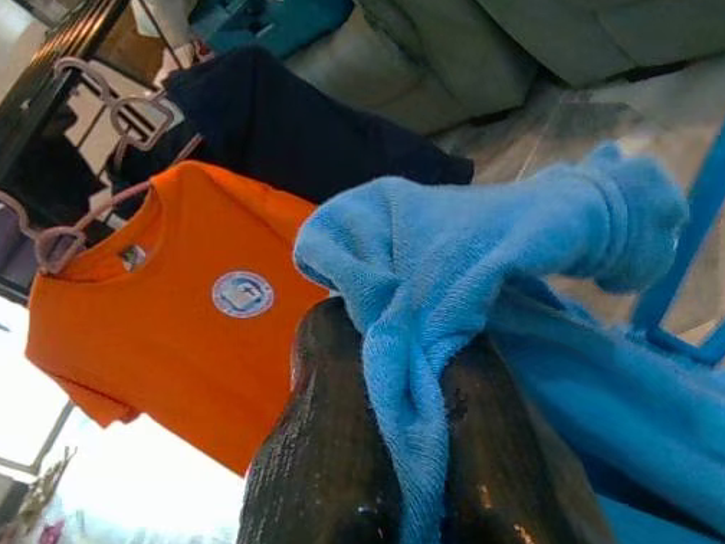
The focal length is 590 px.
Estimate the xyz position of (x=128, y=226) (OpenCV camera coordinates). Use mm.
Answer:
(-248, -48, 612)

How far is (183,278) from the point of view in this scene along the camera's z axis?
0.65 meters

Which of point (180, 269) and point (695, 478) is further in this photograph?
point (180, 269)

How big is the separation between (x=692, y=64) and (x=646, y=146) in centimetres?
17.4

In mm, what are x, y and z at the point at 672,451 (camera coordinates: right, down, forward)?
(54, 31, 99)

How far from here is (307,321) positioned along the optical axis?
0.285 ft

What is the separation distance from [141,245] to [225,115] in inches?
6.78

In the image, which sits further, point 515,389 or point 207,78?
point 207,78

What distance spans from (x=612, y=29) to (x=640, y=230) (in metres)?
1.03

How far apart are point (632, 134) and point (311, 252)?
109.4 cm

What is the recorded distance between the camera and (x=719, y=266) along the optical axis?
0.83 meters

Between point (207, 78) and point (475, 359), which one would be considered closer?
point (475, 359)

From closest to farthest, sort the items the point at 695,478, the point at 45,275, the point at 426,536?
the point at 426,536 → the point at 695,478 → the point at 45,275

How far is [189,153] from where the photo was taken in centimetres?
69.2

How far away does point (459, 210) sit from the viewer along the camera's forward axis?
3.37 inches

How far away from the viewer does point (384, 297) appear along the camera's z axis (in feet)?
0.25

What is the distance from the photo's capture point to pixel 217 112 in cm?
65.4

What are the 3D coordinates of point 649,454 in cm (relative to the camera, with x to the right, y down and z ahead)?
(5.0, 3.2, 9.9)

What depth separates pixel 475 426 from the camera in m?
0.06

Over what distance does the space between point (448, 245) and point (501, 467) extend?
0.102 ft

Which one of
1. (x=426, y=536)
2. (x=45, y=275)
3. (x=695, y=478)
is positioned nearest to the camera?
(x=426, y=536)

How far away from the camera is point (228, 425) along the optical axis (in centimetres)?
76.7

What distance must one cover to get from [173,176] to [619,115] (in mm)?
854
